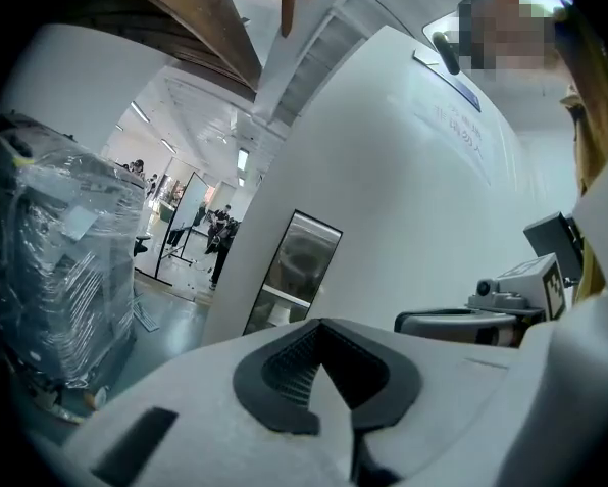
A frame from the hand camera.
Can you measure the point at 234,295 to the plate at pixel 293,272? 69 mm.
Which is nearer to the camera, would you say: the point at 234,295 or the point at 405,175? The point at 234,295.
How far is the plate at pixel 293,272 from where the picture was taken? 156 mm.
